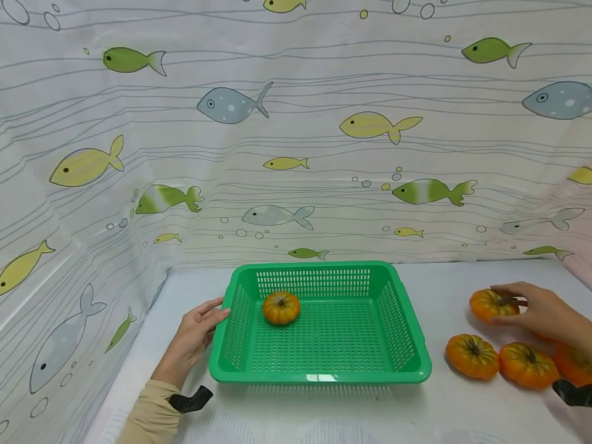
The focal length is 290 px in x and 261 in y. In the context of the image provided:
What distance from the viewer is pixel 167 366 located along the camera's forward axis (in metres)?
0.458

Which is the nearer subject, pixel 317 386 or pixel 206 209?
pixel 317 386

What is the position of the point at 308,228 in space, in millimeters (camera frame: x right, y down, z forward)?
(30, 18, 695)

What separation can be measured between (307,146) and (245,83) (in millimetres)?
167

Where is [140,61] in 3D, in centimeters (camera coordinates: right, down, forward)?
(-24.4, -28.0, 44.5)

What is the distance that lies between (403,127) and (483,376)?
0.502 meters

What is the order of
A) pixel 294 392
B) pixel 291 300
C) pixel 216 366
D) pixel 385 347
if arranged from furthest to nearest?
pixel 291 300
pixel 385 347
pixel 294 392
pixel 216 366

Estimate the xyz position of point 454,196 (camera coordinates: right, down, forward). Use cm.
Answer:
(34.9, -6.2, 65.1)

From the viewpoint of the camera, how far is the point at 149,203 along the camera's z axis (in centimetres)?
58.2

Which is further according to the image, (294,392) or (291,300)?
(291,300)

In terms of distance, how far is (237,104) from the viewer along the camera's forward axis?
0.485m

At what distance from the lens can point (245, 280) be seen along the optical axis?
0.625m

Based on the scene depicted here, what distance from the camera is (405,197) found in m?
0.643

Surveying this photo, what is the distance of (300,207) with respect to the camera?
65.8 centimetres

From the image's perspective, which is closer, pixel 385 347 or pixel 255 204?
pixel 385 347

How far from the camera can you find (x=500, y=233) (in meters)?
0.686

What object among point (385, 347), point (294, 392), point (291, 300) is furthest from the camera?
point (291, 300)

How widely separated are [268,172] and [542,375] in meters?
0.608

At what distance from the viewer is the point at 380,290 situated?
0.645 metres

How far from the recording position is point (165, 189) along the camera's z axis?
0.600 meters

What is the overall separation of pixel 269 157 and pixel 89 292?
409 millimetres

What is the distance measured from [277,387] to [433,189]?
21.08 inches

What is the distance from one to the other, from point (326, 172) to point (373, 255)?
287mm
